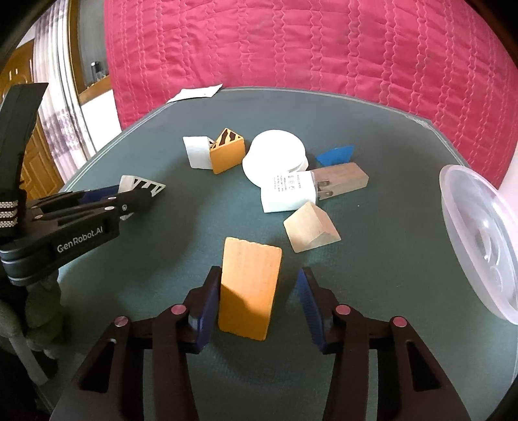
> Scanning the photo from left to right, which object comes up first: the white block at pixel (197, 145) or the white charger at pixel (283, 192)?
The white block
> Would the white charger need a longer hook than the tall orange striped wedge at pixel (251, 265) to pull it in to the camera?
Yes
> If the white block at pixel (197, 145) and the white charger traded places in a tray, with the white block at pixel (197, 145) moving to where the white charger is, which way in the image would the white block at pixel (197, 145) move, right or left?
Right
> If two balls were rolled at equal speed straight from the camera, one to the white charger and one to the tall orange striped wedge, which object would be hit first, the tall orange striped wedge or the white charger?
The tall orange striped wedge
